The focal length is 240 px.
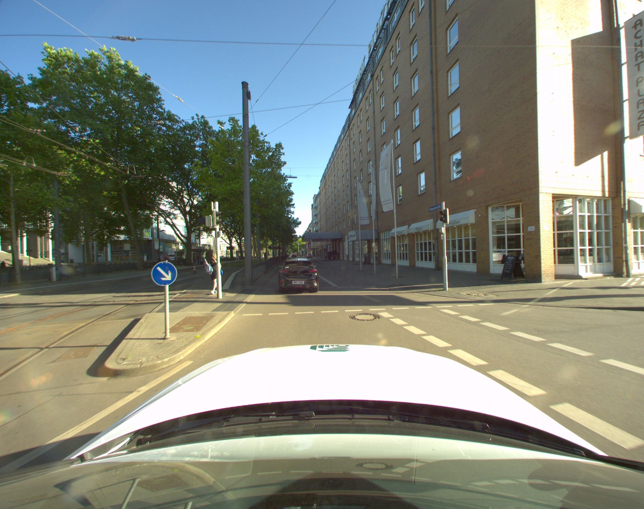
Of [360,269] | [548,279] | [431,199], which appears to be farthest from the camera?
[360,269]

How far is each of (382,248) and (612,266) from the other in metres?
18.1

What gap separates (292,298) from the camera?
846cm

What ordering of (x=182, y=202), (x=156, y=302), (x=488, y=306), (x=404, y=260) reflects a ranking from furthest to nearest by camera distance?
(x=182, y=202)
(x=404, y=260)
(x=156, y=302)
(x=488, y=306)

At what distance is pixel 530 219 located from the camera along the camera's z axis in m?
10.8

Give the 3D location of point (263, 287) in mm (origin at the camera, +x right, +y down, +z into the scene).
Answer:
(-3008, 1623, 11449)

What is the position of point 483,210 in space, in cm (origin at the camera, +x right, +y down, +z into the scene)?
(874, -231, 1341)

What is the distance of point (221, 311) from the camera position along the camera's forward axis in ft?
20.2

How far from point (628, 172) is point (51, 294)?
27886mm

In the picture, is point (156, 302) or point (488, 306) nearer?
point (488, 306)

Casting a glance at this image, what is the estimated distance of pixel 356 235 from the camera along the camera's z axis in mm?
28244

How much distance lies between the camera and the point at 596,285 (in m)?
9.27

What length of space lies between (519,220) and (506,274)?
3.37 meters

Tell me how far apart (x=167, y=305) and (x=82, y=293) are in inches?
290

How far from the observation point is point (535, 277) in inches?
420

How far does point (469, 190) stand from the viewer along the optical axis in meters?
14.4

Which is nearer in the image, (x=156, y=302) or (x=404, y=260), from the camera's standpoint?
(x=156, y=302)

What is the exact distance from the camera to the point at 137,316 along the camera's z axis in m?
6.10

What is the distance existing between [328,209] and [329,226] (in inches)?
170

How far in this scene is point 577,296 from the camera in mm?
7688

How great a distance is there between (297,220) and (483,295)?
109ft

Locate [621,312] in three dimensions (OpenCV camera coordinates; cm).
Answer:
(744, 148, 607)

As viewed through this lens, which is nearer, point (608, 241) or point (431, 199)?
point (608, 241)
